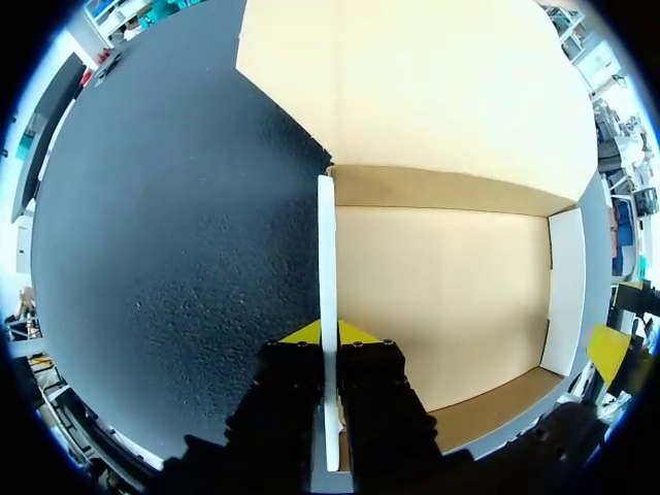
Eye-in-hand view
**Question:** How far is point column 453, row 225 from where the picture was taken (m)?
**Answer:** That's 0.113 m.

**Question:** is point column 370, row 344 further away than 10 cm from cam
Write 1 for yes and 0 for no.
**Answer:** 0

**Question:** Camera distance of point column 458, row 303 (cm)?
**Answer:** Looks like 10.8 cm.

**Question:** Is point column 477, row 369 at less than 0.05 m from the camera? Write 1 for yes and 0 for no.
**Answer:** 0

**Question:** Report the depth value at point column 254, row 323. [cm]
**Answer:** 10.3 cm.

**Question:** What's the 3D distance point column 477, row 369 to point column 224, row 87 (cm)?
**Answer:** Somewhere around 27.0 cm.

